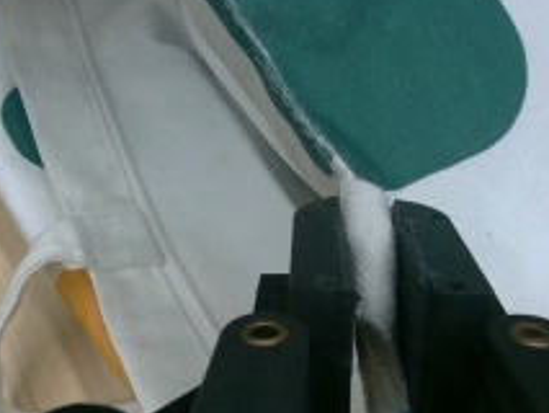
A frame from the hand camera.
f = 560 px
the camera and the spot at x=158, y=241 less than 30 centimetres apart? yes
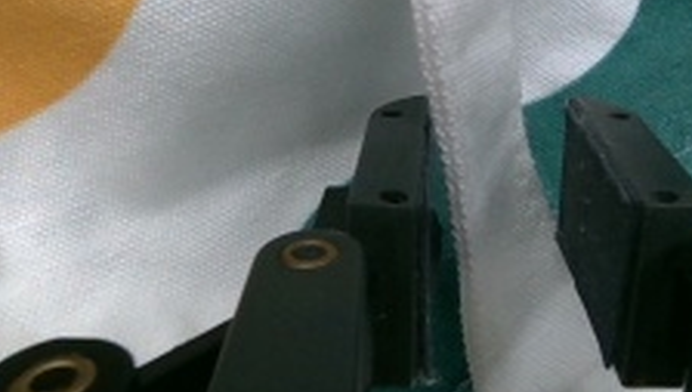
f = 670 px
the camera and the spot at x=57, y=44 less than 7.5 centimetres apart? no
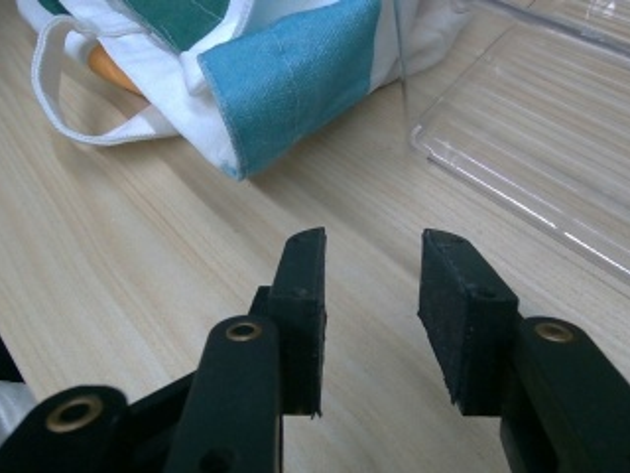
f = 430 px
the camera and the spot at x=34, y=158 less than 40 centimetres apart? yes
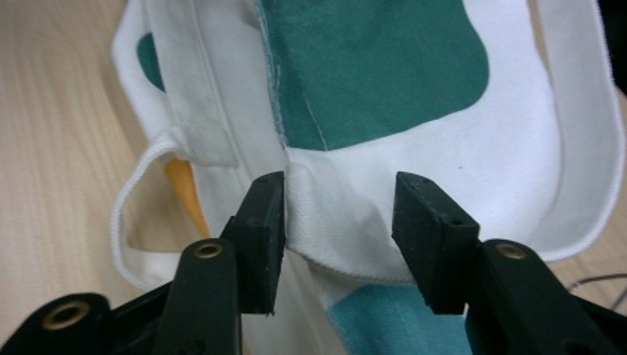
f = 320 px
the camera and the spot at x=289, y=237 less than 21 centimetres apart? yes
